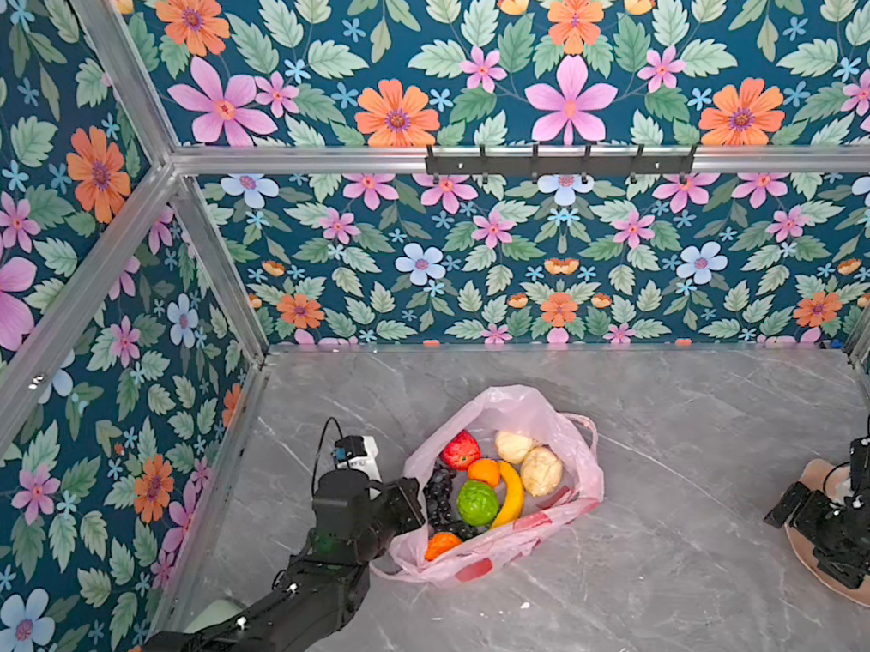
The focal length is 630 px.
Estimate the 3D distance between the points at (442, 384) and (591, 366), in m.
0.289
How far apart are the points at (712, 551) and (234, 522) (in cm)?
75.3
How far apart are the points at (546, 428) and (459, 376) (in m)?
0.299
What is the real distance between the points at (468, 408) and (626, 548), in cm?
32.6
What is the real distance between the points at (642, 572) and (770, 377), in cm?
48.9
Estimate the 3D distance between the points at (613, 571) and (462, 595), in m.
0.227
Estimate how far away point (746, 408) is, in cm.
114.2
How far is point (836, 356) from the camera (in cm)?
123.7
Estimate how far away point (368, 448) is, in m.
0.831
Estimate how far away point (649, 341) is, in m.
1.265
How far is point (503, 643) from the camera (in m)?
0.878
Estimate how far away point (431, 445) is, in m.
0.929
